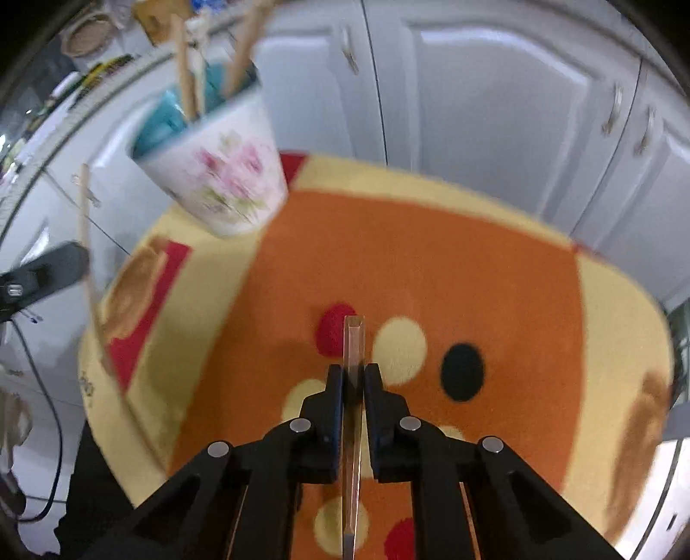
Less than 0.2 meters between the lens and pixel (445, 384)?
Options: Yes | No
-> Yes
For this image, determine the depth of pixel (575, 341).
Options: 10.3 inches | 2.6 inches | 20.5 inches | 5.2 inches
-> 5.2 inches
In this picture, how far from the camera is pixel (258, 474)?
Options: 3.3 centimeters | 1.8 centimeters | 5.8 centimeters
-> 5.8 centimeters
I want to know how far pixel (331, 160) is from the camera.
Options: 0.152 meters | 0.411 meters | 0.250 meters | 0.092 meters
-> 0.250 meters
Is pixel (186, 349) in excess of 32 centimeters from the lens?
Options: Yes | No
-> No
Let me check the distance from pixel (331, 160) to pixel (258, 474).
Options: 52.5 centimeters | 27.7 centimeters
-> 27.7 centimeters
